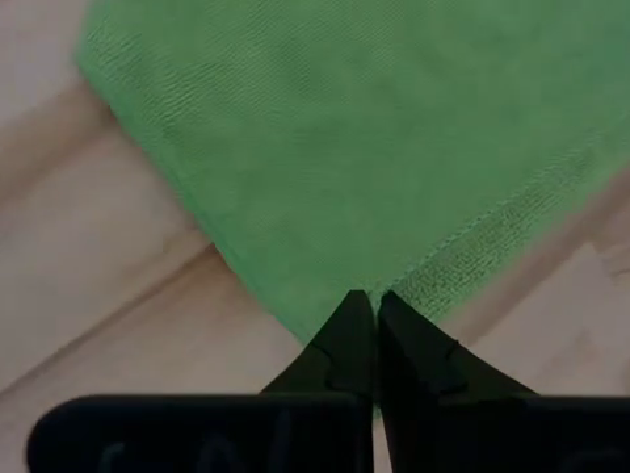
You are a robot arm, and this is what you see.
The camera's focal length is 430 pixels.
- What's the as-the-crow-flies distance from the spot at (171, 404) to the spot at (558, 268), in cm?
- 28.0 cm
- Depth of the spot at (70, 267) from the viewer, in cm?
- 20.0 cm
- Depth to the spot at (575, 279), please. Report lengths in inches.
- 10.4 in
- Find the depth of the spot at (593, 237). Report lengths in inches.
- 10.4 in
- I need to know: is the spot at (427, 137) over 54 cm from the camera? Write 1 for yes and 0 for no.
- 0
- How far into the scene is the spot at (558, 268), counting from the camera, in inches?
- 10.3 in
